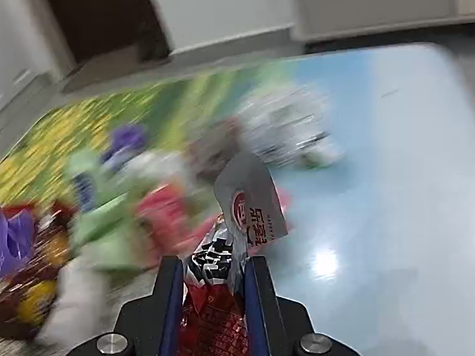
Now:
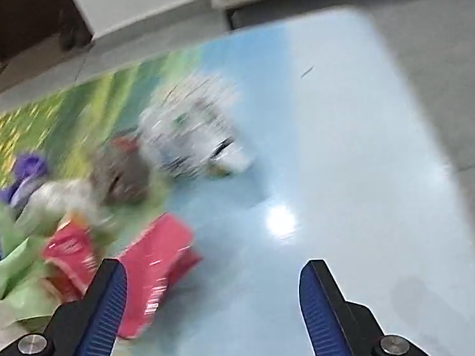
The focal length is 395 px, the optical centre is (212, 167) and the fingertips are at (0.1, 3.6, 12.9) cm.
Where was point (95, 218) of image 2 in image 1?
[189, 187]
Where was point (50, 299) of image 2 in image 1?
[136, 254]
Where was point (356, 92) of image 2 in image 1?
[433, 114]
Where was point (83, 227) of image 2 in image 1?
[178, 192]
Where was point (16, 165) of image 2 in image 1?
[113, 136]
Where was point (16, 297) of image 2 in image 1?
[100, 246]
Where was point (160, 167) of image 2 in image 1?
[254, 152]
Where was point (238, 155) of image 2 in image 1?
[331, 148]
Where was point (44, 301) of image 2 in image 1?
[130, 255]
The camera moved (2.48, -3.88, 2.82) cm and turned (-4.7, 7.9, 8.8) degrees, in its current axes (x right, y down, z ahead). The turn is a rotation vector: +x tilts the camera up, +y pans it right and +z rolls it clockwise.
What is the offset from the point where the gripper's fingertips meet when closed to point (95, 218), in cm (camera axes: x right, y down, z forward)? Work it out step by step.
Same point in image 1: (189, 187)
Lens distortion: small
With the camera's turn undone = (189, 187) rotated by (4.7, -7.9, -8.8) degrees = (135, 162)
Disparity in y = 162 − 218 = -56 px
Pixels from centre = 162 − 167 = -5 px
Depth = (focal length × move down − pixels from centre × move ahead) ÷ disparity = (395 × (-3.88) − (-5) × 2.82) ÷ (-56) = (-1532.6 − (-14.1)) ÷ (-56) = -1518.5 ÷ (-56) = 27.1 cm
Right of the camera ≈ -8.3 cm
Down from the camera ≈ 3.6 cm
From the fingertips = (right, down, depth) − fingertips = (-8.3, 3.6, 27.1) − (0.1, 3.6, 12.9) = (-8.4, 0.0, 14.2) cm
Would the fingertips close on that exact spot? no
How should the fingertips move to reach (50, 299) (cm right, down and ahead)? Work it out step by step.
Same point in image 1: (136, 254)
Lens distortion: too large to triangulate
Estimated depth ≈ 23.8 cm
Right of the camera ≈ -10.8 cm
Down from the camera ≈ 8.8 cm
From the fingertips = (right, down, depth) − fingertips = (-10.8, 8.8, 23.8) − (0.1, 3.6, 12.9) = (-10.9, 5.2, 10.9) cm
Would the fingertips close on that exact spot? no
